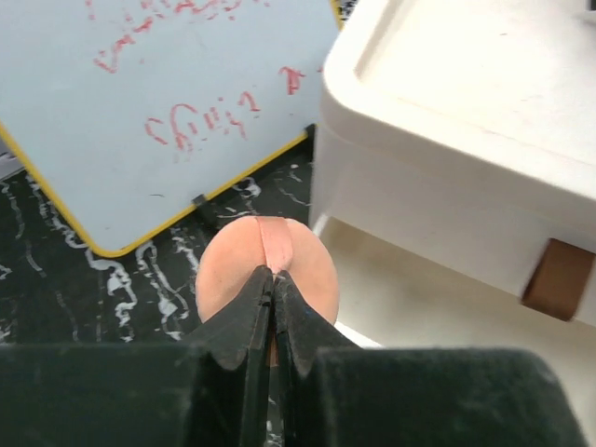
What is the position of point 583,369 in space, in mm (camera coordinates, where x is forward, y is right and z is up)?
(295, 205, -105)

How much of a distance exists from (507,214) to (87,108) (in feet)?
1.095

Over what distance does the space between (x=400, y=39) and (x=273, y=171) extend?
268 millimetres

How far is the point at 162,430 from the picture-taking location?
0.095 ft

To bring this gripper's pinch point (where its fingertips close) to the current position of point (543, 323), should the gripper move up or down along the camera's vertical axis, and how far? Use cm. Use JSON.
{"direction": "down", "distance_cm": 5.6}

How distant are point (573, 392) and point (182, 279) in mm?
336

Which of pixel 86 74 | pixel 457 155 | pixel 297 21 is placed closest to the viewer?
pixel 457 155

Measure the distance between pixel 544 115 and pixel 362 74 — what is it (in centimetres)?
8.5

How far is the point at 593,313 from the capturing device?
0.728 ft

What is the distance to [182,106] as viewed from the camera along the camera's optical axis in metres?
0.382

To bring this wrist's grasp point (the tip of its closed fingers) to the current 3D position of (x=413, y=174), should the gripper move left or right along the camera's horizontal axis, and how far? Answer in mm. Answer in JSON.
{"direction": "right", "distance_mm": 65}

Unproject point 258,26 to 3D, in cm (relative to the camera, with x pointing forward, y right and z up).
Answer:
(40.1, -4.0, 19.7)

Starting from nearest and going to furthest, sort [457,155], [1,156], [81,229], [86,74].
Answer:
[457,155] → [86,74] → [81,229] → [1,156]

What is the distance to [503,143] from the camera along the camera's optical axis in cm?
17.0

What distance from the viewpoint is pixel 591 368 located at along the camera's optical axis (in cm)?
29.5

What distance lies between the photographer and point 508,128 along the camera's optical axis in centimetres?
18.6

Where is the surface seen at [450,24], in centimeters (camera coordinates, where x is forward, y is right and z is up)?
(21.7, 8.0, 10.5)

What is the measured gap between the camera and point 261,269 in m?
0.138

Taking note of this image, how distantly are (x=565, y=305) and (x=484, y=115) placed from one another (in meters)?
0.092

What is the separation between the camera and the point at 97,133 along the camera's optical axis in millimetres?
351

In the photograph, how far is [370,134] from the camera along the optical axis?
186mm

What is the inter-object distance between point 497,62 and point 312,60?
26.8 centimetres

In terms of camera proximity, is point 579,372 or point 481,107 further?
point 579,372

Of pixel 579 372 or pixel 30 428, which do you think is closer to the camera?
pixel 30 428

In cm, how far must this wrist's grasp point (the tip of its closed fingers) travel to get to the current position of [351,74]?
9.9

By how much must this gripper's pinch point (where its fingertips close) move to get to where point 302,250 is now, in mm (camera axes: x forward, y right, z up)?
(4, 11, 9)

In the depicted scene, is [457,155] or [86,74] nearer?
[457,155]
